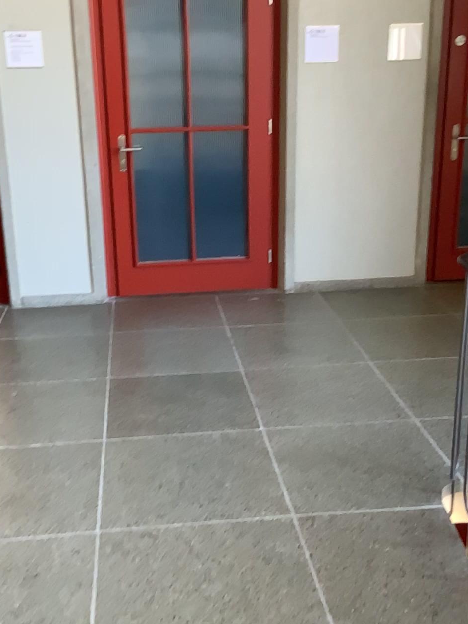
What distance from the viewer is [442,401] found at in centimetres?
369

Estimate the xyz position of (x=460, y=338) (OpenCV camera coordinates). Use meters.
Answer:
(0.76, 0.09, 2.64)

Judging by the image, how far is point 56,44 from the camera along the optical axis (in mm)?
4710

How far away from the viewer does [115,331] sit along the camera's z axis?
4.67 metres

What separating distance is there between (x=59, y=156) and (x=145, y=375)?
64.2 inches

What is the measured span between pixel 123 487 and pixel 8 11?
3073 mm

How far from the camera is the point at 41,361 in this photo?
423 cm

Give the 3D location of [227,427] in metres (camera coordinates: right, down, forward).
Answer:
(-0.03, 0.51, 3.48)

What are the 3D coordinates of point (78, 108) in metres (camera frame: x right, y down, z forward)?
(-0.97, -1.26, 4.85)

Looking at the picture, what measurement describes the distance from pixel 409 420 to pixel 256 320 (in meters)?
1.49

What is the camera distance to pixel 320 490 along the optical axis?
2984 mm

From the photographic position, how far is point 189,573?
8.29 ft

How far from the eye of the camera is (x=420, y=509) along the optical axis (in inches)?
113

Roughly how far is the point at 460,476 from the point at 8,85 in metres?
3.52

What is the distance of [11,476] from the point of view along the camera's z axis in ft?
10.1

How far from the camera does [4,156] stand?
4797 millimetres
